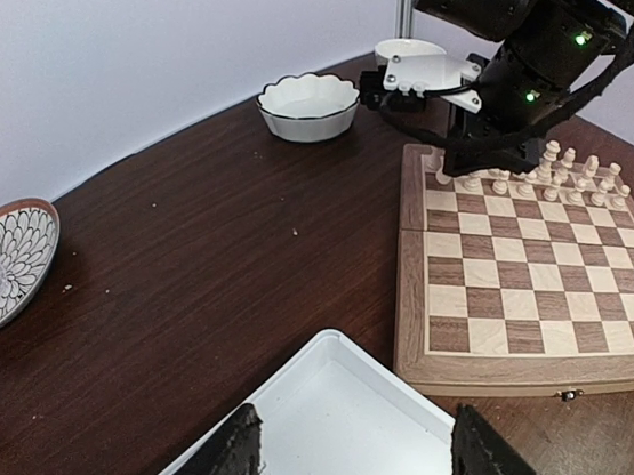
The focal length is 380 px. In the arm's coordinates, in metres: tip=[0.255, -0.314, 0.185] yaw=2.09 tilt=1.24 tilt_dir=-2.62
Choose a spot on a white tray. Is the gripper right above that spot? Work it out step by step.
White tray: at (332, 340)
Spot straight below the gripper: below the image
Error right in the image ≈ -0.016 m
Error up in the image ≈ 0.100 m
Image right, in the arm's axes = (cos(yaw), sin(yaw)) = (cos(2.09), sin(2.09)) = (-0.496, 0.868)
Image up, in the arm's axes = (-sin(yaw), cos(yaw)) = (-0.868, -0.496)
Move = error right × image right + error up × image up = -0.016 × (-0.496, 0.868) + 0.100 × (-0.868, -0.496) = (-0.079, -0.063) m
New position = tip + move = (0.255, -0.314) + (-0.079, -0.063) = (0.176, -0.377) m
Length of the move = √((-0.079)² + (-0.063)²) = 0.101 m
Lined up (within 0.02 m)? 0.101 ≥ 0.02, so no
